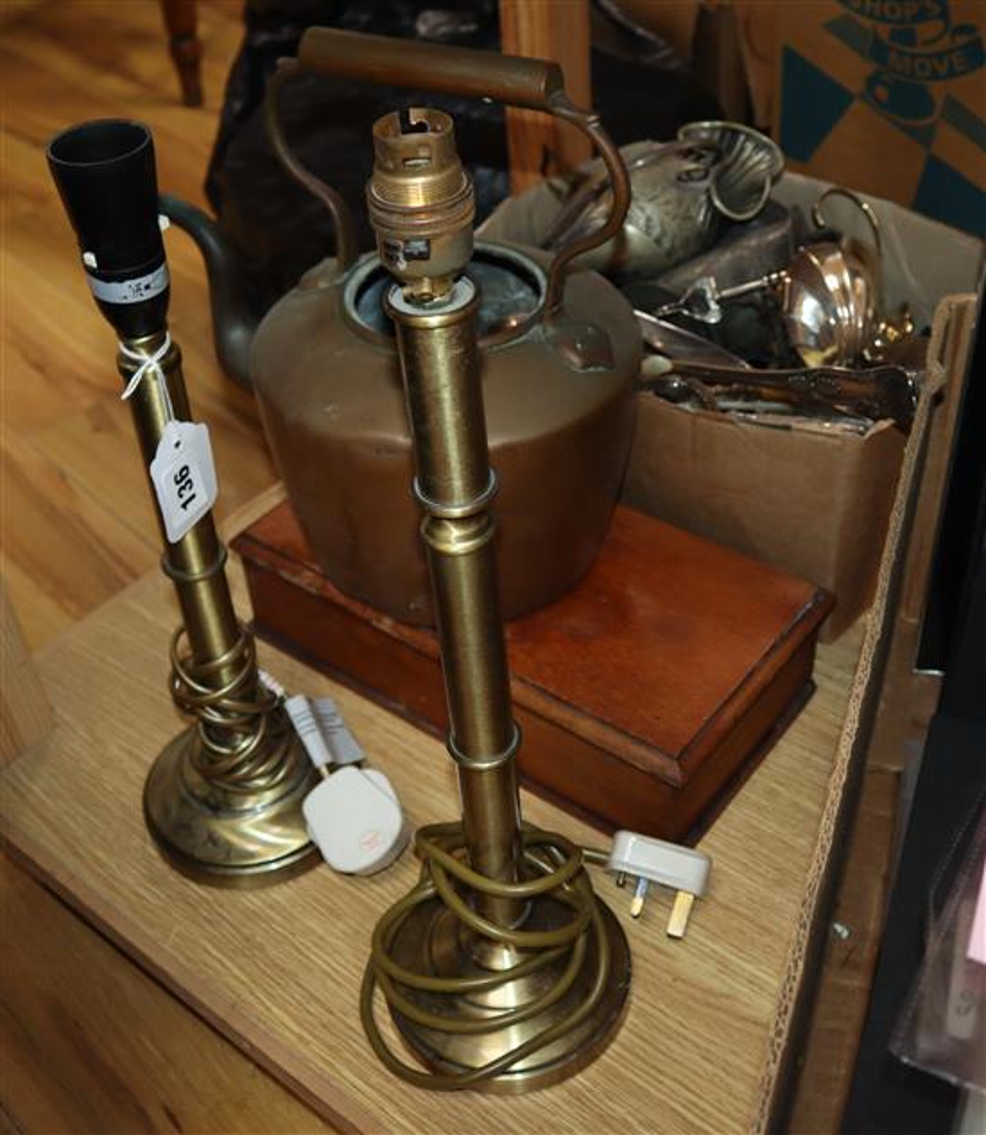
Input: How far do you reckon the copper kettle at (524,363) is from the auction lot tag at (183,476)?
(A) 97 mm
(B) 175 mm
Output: B
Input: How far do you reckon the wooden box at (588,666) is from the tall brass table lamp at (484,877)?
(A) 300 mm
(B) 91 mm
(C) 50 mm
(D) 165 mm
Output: D
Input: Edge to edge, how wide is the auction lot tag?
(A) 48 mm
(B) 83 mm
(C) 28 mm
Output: C
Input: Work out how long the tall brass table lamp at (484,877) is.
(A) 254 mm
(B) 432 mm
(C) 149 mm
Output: B
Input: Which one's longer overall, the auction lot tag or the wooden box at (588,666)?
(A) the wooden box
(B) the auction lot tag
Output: A
